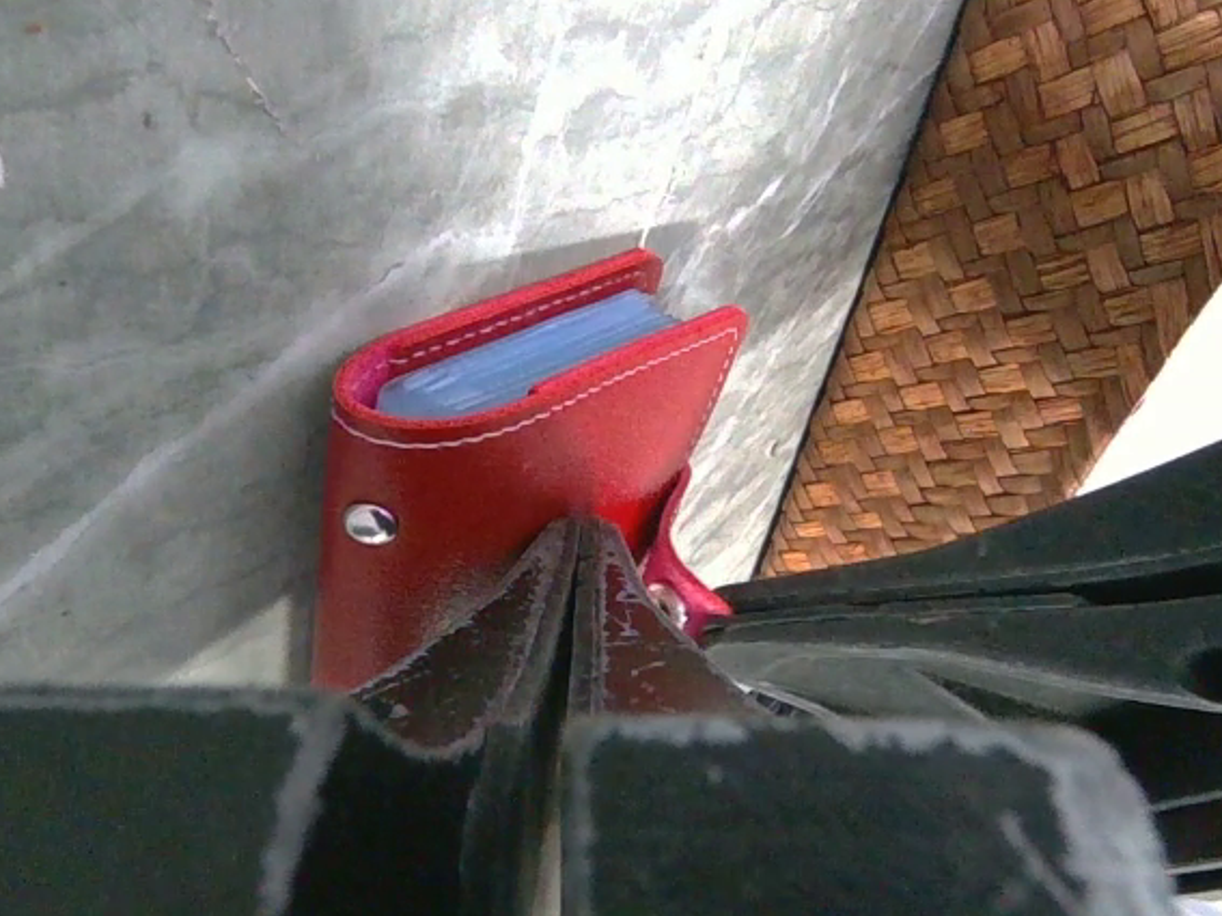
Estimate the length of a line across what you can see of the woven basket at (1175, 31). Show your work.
True span ≈ 7.6 cm
Edges: (932, 100), (1207, 296)
Span in the image = √((1207 - 932)² + (296 - 100)²) = 338 px
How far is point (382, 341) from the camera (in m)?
0.117
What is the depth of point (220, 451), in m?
0.107
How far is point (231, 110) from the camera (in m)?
0.085
